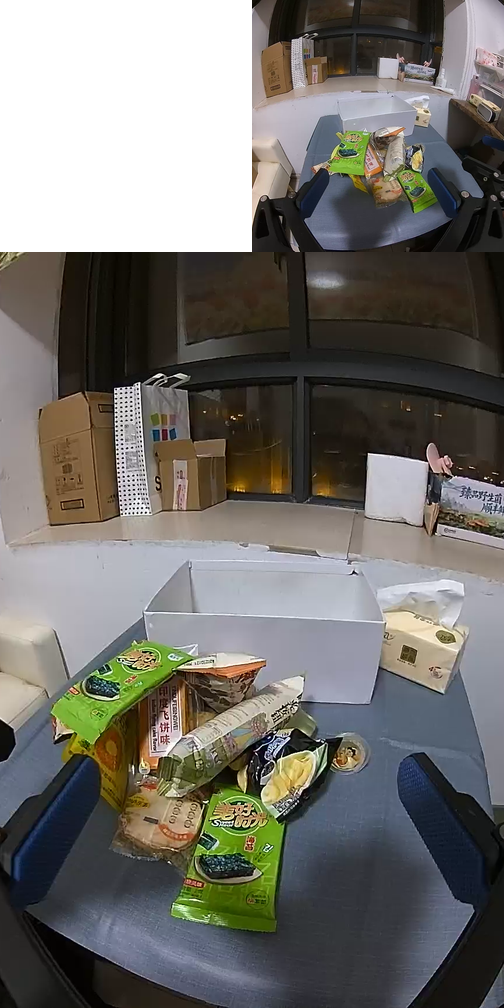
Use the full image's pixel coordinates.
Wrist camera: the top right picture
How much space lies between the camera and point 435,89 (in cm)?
82.4

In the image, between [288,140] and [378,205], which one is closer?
[378,205]

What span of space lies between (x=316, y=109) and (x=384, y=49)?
0.831m

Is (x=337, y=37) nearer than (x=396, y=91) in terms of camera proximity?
No

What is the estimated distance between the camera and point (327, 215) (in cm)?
20.5

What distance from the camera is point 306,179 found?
28.3 cm

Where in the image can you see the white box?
(376, 114)

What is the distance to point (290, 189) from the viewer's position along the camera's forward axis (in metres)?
0.668

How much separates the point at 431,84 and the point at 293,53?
3.744 ft

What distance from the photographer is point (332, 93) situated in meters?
0.566

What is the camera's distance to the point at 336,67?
977mm

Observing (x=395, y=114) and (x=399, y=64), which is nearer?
(x=395, y=114)

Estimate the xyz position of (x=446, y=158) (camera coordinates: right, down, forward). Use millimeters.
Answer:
(259, 119, 385)

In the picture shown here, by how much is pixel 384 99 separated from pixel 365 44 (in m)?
0.712

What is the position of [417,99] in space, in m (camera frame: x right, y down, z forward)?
(0.186, -0.126, 0.528)

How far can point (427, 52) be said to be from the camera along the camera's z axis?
98.1 cm

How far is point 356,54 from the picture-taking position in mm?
932

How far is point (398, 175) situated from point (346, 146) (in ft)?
0.527
